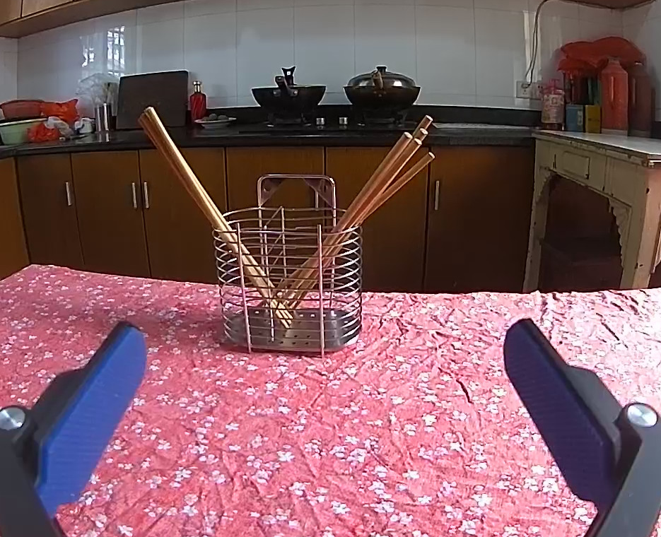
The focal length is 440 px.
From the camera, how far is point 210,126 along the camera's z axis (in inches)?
74.30

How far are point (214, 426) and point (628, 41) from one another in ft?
7.812

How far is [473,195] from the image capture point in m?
1.536

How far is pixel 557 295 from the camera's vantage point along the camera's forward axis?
1.809 ft

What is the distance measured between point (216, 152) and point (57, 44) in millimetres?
1576

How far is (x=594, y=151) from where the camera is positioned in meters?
0.922

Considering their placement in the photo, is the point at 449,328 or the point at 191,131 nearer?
the point at 449,328

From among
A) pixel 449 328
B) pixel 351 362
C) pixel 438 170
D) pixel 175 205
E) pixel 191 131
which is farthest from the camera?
pixel 191 131

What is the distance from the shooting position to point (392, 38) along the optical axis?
185.3 cm

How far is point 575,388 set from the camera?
79 millimetres

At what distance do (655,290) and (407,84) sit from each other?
1354mm

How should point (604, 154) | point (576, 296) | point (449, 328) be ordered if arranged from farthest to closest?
point (604, 154) > point (576, 296) > point (449, 328)

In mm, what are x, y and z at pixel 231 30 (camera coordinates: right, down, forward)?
(-503, -1180, 1907)

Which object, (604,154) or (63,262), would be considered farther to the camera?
(63,262)

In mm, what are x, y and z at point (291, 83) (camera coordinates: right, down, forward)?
(-160, -752, 1661)

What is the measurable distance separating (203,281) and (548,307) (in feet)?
4.907

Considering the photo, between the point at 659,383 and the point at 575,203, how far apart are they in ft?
4.273

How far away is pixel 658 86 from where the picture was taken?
4.869 ft

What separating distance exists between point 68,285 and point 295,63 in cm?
173.2

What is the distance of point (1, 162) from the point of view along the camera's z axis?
1579 millimetres

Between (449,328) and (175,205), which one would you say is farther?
(175,205)

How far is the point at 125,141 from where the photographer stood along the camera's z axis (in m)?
1.598

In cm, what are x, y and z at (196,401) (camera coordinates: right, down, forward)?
(-11.7, 12.1, 36.1)
